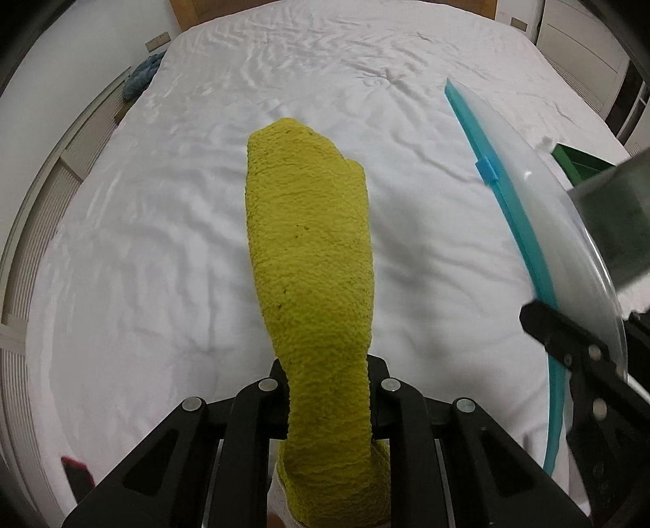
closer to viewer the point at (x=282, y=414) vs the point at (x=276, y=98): point at (x=282, y=414)
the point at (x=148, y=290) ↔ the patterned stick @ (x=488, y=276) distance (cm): No patterned stick visible
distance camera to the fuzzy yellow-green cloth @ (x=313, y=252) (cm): 8
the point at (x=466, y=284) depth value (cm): 18
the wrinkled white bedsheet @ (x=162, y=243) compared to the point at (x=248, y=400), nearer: point at (x=248, y=400)
